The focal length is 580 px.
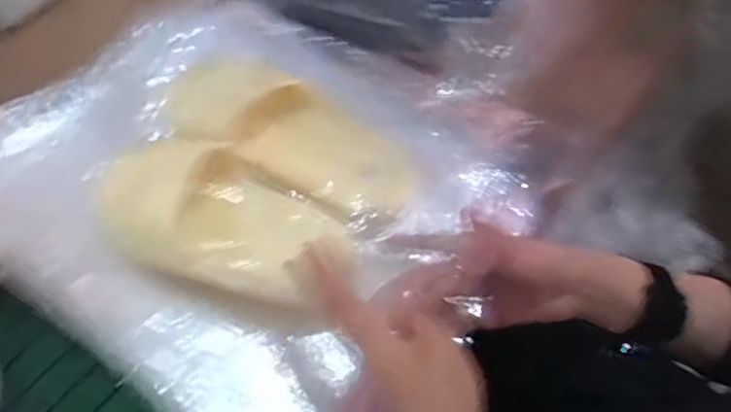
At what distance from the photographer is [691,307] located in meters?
0.42

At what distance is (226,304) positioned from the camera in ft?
1.52

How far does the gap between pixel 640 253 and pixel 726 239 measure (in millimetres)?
285

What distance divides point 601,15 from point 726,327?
1.259 feet

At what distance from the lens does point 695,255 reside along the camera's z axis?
2.459 ft

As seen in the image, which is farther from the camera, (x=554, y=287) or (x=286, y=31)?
(x=286, y=31)

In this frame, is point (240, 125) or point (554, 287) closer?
point (554, 287)

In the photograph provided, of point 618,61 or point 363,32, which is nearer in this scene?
point 363,32

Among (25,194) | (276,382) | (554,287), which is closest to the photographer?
(554,287)

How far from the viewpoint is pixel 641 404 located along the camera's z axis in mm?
413

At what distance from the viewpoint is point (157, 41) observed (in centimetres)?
56.2

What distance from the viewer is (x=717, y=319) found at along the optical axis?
1.367ft

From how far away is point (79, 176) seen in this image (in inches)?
21.07

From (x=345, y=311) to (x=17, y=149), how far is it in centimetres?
35.5

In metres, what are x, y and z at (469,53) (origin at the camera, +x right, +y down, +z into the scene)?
(0.109, -0.159, 0.602)

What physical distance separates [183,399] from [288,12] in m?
0.39

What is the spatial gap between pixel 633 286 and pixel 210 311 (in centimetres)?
32.7

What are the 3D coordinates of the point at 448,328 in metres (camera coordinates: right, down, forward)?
(0.055, 0.081, 0.379)

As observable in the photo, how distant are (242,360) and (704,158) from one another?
27.64 inches

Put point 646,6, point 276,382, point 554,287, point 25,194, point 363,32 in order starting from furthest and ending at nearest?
1. point 646,6
2. point 363,32
3. point 25,194
4. point 276,382
5. point 554,287

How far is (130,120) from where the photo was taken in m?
0.55

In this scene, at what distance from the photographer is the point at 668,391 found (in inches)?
16.21

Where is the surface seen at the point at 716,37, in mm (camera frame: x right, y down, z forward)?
(389, -186, 637)
